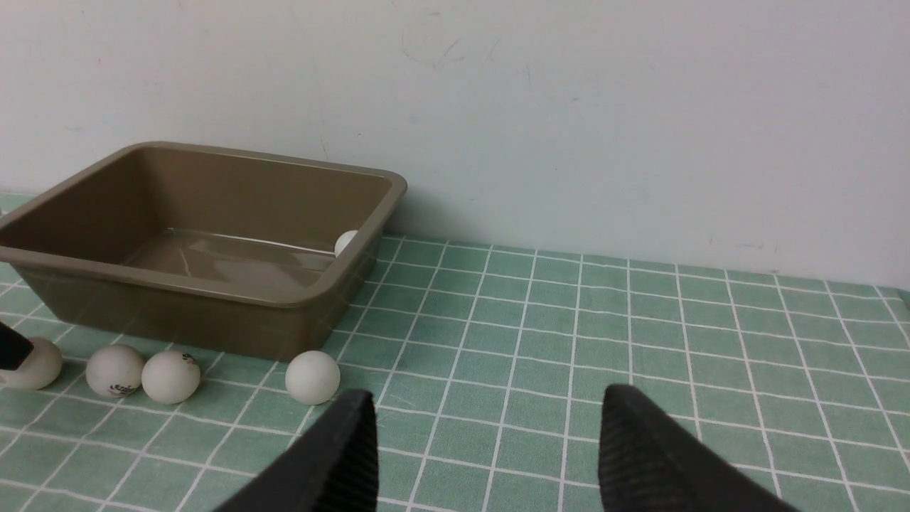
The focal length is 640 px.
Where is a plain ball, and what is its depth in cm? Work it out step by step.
Pixel: (314, 374)
Opposite edges: (296, 399), (329, 356)
Span in pixels = √((329 - 296)² + (399 - 356)²) = 54 px
True span ≈ 3.9 cm
Distance from the camera = focal length · true span / span in pixels = 640 · 3.9 / 54 = 46.2 cm
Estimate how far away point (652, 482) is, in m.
0.090
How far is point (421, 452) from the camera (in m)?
0.458
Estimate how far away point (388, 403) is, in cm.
49.7
